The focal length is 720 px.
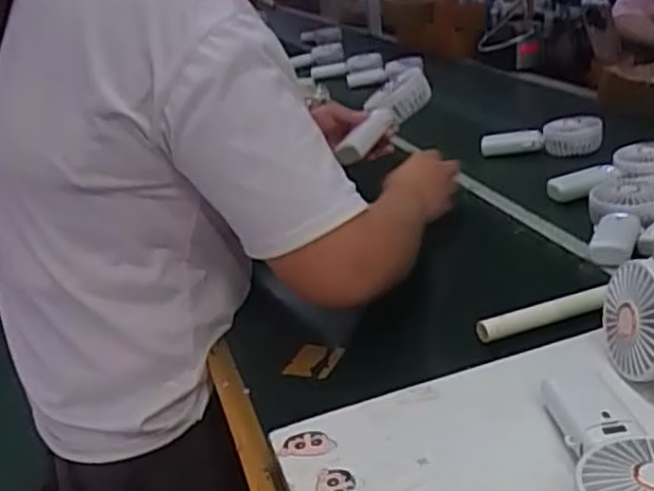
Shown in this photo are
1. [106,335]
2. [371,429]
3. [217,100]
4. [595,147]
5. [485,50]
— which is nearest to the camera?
[371,429]

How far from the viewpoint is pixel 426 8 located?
7.716 feet

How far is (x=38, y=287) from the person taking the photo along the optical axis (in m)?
0.684

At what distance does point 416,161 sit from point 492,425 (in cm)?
49.1

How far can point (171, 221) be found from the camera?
68.1 cm

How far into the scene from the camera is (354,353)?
0.790 m

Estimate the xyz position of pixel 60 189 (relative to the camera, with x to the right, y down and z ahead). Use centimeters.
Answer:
(-22.9, -4.5, 65.3)

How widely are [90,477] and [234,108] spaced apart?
40.1 cm

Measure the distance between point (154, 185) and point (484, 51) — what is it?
152.2 cm

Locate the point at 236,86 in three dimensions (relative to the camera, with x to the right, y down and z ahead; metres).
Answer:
(-0.071, -0.123, 0.603)

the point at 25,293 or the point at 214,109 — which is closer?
the point at 214,109

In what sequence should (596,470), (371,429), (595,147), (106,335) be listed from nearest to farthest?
(596,470) → (371,429) → (106,335) → (595,147)

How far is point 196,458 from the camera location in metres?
0.687

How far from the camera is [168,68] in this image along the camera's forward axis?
24.03 inches

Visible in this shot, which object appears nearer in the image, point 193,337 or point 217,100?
point 217,100

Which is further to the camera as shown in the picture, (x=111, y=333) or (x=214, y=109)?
(x=111, y=333)

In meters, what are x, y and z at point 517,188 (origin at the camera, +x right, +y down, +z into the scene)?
(0.319, -0.092, 1.212)

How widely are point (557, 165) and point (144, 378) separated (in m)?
0.783

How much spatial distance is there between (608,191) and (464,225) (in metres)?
0.177

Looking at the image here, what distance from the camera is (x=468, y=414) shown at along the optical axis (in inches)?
20.39

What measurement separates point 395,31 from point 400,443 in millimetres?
2431

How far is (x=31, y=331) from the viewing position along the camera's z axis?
0.703 metres

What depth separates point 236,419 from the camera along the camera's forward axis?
607mm
